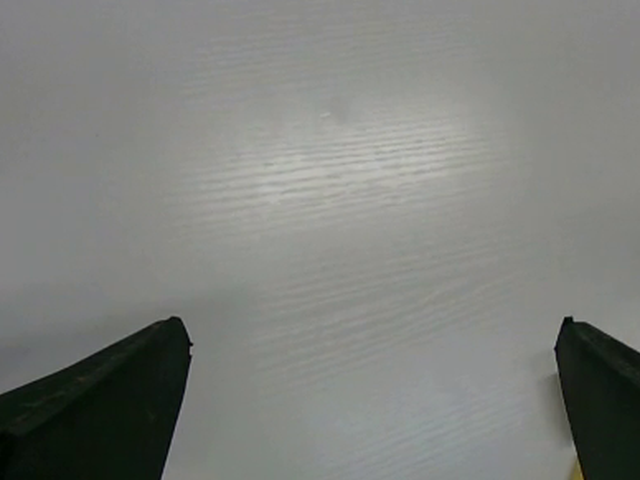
the spot at pixel <538, 337> depth value ... 0.357 m
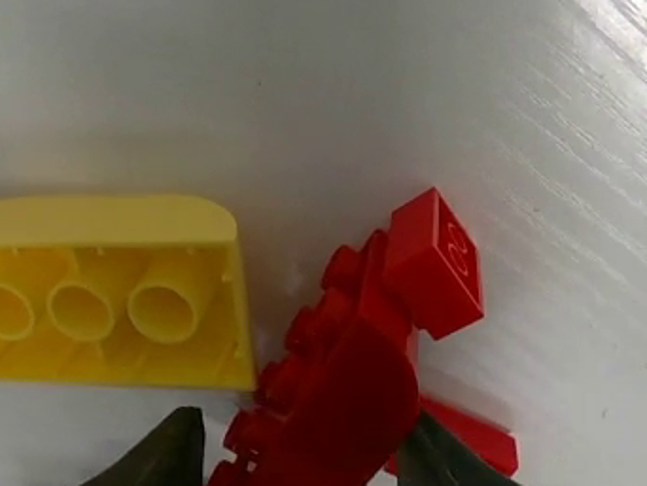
the spot at pixel <608, 337> depth value ... 0.145 m
